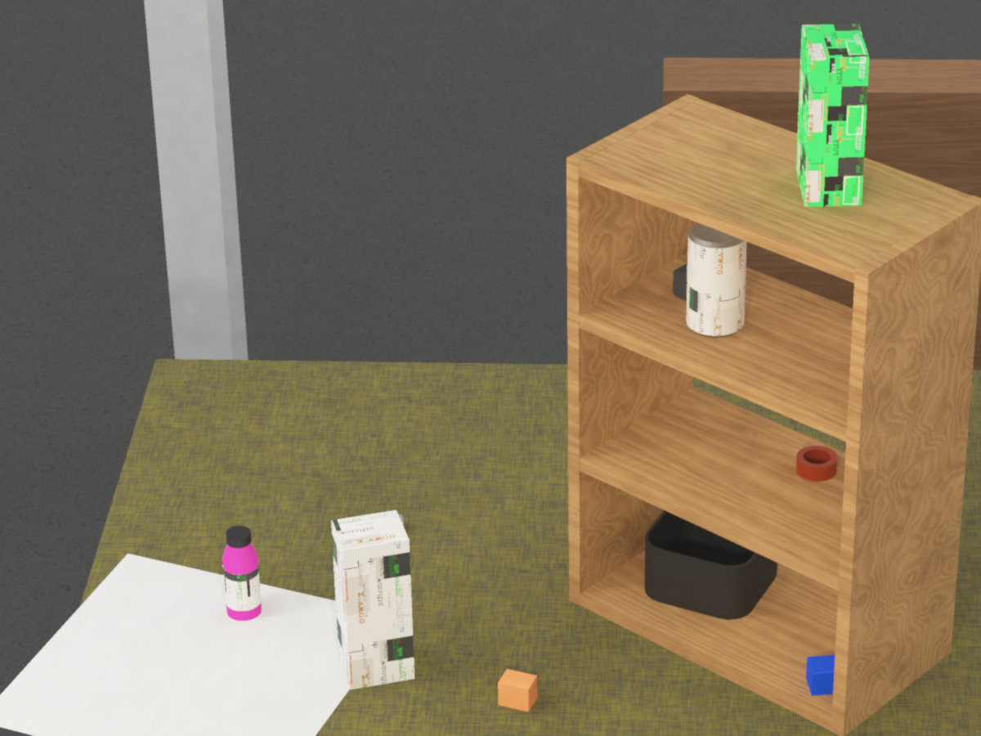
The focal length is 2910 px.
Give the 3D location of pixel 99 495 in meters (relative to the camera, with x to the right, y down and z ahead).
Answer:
(-0.690, 0.224, 5.133)

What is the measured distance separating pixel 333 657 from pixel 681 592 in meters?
0.425

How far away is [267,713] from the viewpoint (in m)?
3.382

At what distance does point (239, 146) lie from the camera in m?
6.307

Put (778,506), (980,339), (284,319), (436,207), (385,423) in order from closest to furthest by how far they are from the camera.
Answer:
(778,506)
(385,423)
(980,339)
(284,319)
(436,207)

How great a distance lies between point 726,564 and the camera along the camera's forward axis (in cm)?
358.9

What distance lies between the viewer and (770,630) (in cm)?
347.6

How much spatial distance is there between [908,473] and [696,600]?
384 mm

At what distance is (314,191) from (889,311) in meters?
3.161

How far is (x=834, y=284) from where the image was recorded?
16.439 ft

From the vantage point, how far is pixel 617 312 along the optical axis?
10.989 feet

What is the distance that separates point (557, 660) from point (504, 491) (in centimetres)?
37.2

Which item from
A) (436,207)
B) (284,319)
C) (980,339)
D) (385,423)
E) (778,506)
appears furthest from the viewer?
(436,207)

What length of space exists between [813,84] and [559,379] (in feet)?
3.371

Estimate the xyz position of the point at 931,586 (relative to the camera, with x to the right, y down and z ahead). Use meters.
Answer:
(0.509, 0.253, 3.364)

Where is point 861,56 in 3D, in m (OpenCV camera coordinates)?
(0.389, -0.326, 3.055)

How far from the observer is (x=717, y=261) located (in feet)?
10.634

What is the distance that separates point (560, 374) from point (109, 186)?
2.349m

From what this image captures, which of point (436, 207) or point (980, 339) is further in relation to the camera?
point (436, 207)

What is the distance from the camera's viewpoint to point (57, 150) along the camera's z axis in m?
6.310

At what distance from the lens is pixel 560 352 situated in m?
5.530

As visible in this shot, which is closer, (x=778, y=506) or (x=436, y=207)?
(x=778, y=506)

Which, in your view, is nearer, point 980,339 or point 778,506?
point 778,506
